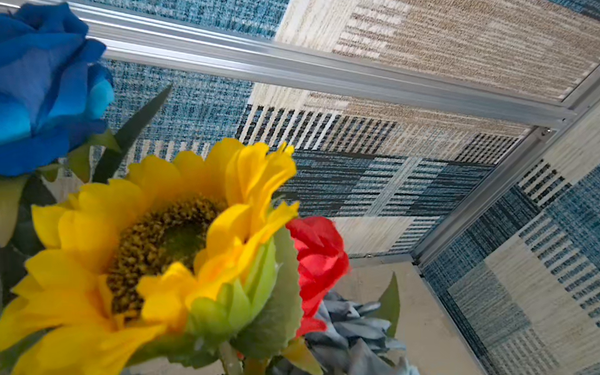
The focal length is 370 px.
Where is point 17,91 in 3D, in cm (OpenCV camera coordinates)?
(-8.2, -2.6, 9.8)

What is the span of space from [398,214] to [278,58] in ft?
1.638

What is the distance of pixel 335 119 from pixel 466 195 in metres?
0.437

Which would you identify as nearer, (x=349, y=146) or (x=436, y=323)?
(x=349, y=146)

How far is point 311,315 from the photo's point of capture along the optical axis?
17.3 centimetres

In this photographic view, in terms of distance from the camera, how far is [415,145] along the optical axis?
0.629m

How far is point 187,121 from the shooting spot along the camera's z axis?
1.337 feet

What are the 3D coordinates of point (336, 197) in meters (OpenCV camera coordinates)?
(0.057, 0.016, 0.650)

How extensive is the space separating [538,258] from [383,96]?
0.487 m

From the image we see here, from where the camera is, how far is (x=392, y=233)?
821 mm

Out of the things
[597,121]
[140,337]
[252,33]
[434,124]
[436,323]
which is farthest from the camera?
[436,323]

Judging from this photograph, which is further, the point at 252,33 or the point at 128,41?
the point at 252,33

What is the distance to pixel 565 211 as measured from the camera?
70.6 centimetres

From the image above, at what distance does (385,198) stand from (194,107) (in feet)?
1.413

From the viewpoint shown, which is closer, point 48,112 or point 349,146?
point 48,112

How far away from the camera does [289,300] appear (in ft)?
0.497

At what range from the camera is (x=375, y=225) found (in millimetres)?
772

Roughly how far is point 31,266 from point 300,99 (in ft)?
1.299

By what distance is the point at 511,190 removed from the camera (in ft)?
2.560

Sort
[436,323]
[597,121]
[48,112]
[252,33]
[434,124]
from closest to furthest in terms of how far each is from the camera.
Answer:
[48,112] < [252,33] < [434,124] < [597,121] < [436,323]

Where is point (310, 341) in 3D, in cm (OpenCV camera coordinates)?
(0.4, 7.9, 20.5)

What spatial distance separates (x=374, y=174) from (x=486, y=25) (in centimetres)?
25.0

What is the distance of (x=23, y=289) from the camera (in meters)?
0.083
